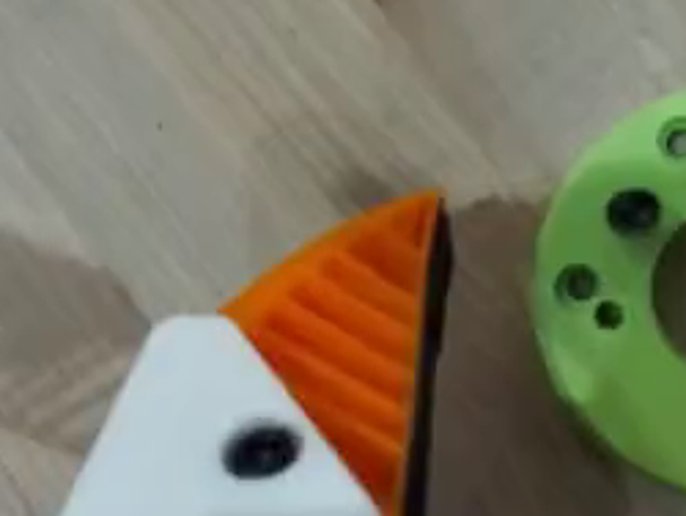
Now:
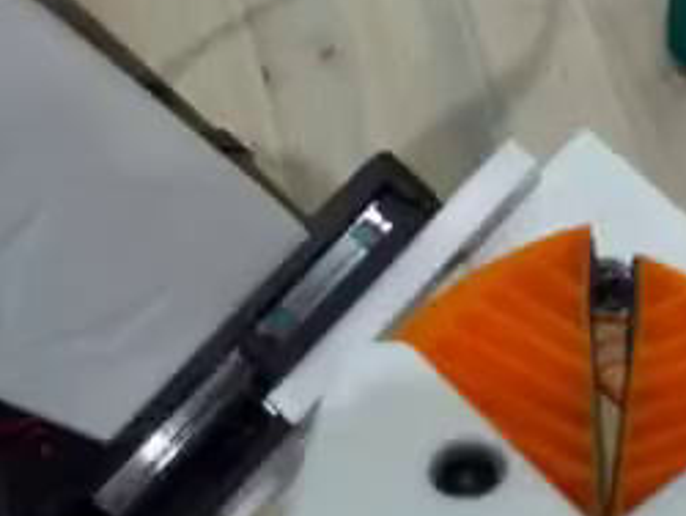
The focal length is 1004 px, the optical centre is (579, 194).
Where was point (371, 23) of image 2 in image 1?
out of view
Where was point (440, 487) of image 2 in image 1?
on the gripper
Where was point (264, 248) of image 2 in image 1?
out of view
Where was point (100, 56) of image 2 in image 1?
out of view
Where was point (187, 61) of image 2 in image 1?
out of view
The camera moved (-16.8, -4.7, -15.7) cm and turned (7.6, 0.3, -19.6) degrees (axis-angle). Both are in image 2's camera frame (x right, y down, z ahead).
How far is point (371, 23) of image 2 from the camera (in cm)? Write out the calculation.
In image 1: out of view, so can't triangulate
Estimated depth ≈ 42.4 cm
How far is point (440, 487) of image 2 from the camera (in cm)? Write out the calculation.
In image 1: it moves with the camera, so can't triangulate
Estimated depth ≈ 12.9 cm
